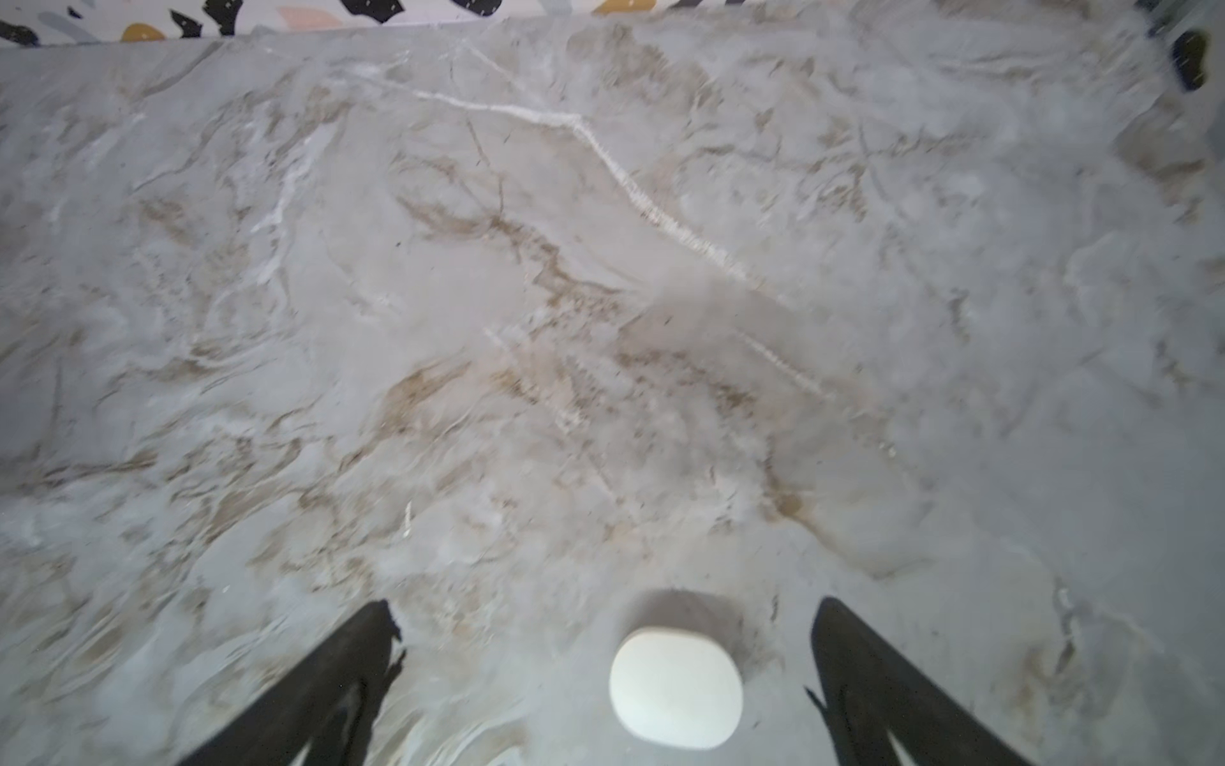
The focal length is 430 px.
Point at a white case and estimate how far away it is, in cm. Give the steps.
Location: (675, 685)
Edge pixels: (609, 674), (743, 701)
Size in pixels = √((743 − 609)² + (701 − 674)²) = 137 px
Real size ≈ 6.0 cm
Depth = focal length × real size / size in pixels = 430 × 6.0 / 137 = 18.8 cm
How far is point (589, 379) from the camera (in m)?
0.266
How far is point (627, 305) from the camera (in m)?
0.279
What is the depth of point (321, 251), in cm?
31.7
